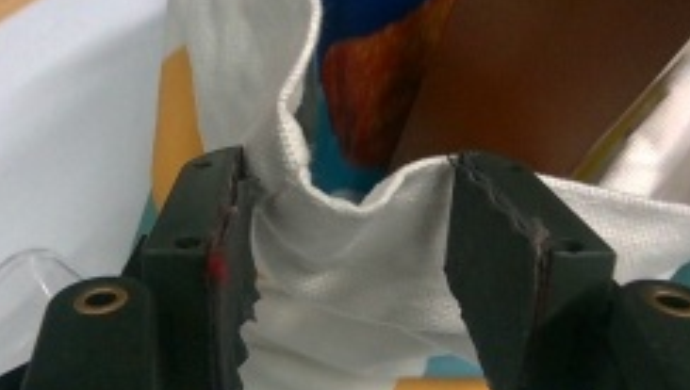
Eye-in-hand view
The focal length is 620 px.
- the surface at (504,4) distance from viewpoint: 0.160 m
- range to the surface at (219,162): 0.101 m
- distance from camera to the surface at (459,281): 0.106 m
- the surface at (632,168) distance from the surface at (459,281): 0.098 m
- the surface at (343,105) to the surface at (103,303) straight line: 0.157 m
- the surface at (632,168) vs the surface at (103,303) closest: the surface at (103,303)
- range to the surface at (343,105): 0.220 m
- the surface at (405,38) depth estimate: 0.200 m
